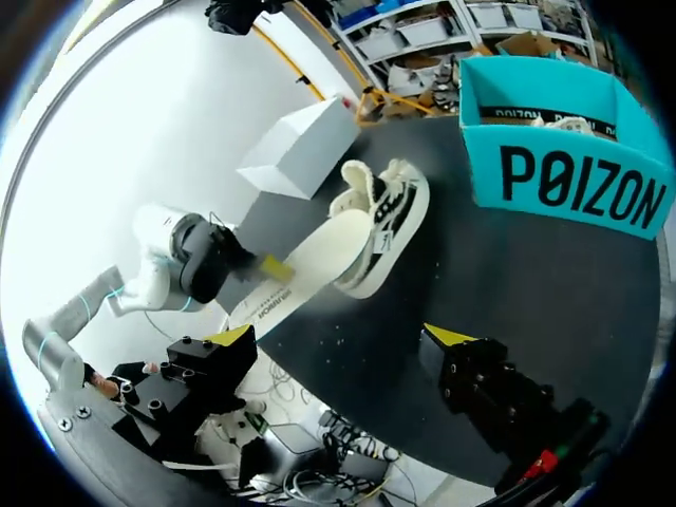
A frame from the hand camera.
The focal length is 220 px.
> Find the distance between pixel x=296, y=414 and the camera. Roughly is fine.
Roughly 40 in.
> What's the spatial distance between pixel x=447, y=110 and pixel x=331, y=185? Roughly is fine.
I get 63 in.
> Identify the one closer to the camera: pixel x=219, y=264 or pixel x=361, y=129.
Pixel x=219, y=264, it seems.
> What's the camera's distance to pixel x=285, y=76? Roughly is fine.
59 in, roughly.
